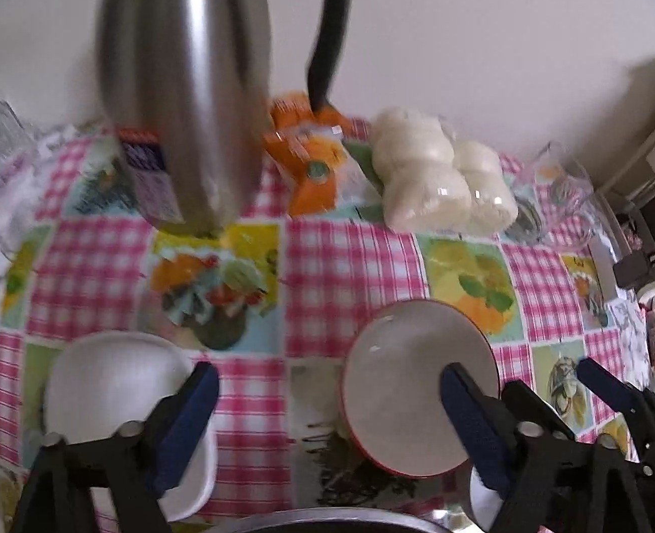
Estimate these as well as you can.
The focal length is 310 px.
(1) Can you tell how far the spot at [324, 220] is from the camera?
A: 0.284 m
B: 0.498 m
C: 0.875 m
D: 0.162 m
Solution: A
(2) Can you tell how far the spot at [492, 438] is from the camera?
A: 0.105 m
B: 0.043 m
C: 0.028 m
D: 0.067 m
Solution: D
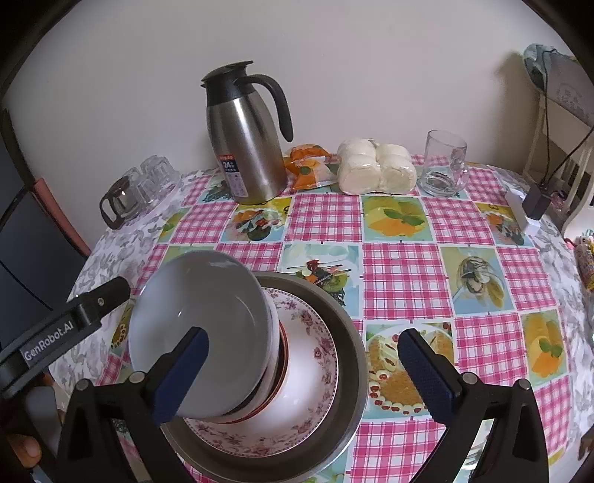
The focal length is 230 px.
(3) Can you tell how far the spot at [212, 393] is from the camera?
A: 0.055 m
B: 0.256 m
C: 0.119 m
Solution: C
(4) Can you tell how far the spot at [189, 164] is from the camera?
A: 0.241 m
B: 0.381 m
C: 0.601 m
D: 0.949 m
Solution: C
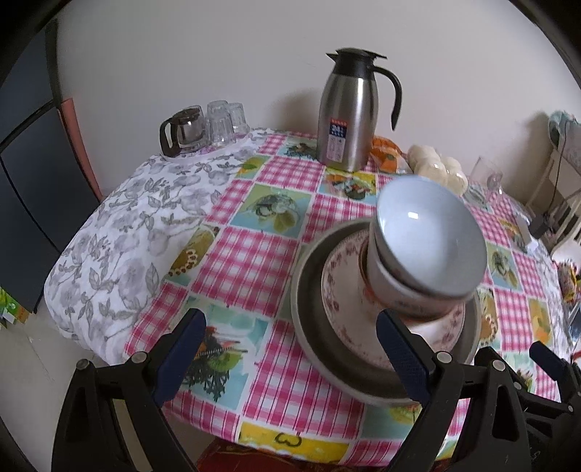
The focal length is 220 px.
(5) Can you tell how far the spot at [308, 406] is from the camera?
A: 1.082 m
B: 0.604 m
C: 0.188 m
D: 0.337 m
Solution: C
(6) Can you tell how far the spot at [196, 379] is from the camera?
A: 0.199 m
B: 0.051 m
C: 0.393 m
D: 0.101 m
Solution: A
